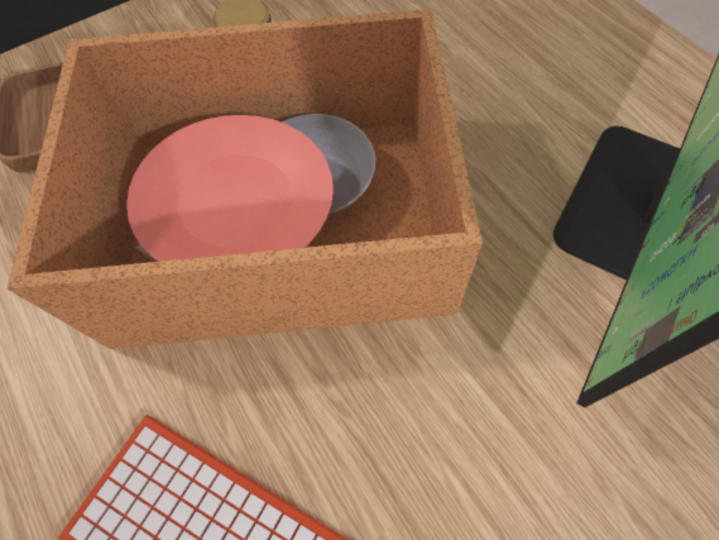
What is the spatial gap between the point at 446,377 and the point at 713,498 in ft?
0.921

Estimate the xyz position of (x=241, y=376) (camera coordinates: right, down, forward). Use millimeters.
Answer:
(-130, 118, 550)

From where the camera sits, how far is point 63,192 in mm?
492

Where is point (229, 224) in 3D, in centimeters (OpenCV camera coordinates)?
(-14.7, -5.1, 56.3)

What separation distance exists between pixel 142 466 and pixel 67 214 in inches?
10.23

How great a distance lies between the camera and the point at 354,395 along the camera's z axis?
0.534 meters

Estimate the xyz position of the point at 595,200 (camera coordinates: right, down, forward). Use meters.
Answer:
(0.300, -0.088, 0.615)

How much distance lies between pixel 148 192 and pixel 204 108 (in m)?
0.144

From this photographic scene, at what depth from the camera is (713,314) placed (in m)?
0.257

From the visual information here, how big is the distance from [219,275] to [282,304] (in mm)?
87

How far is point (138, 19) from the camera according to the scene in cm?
82.1

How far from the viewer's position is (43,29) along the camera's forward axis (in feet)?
2.850

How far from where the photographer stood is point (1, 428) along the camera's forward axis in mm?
539

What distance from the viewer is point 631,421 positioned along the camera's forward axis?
0.507 metres

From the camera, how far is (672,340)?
293 millimetres

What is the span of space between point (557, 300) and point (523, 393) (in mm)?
121

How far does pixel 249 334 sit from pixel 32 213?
0.239 meters

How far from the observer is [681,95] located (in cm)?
69.7
